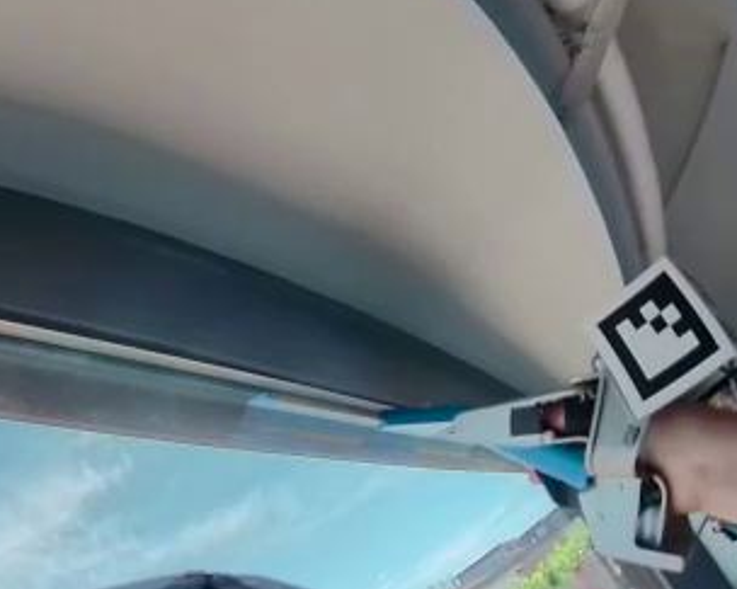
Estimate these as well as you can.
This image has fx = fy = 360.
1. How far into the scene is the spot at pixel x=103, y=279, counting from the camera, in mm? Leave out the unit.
196
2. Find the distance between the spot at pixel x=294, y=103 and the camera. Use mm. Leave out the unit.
252
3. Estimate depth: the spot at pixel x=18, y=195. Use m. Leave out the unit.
0.163
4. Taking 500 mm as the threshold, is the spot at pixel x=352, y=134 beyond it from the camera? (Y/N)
N.
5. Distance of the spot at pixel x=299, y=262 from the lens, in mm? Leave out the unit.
318
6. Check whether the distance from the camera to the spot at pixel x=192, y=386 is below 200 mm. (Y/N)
N.
